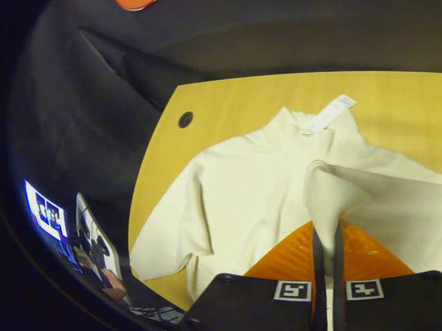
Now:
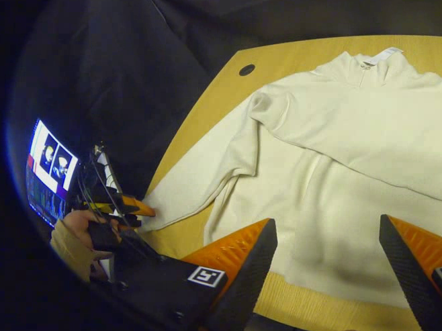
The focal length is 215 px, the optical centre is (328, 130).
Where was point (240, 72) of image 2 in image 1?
[179, 122]
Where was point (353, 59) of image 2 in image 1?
[293, 121]
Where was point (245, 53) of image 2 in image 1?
[184, 92]
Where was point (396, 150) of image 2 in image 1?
hidden
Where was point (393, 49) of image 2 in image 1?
[343, 99]
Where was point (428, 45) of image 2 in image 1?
[389, 89]
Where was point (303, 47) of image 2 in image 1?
[243, 86]
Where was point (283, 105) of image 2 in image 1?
[223, 182]
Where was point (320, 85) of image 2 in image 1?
[257, 157]
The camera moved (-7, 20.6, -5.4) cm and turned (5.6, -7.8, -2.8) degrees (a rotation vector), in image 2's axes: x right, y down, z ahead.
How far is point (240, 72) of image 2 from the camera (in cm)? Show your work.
Match in image 1: (179, 122)
Lens distortion: too large to triangulate
Estimated depth ≈ 64.0 cm
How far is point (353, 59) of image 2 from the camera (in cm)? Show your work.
Match in image 1: (293, 121)
Lens distortion: too large to triangulate
Estimated depth ≈ 49.3 cm
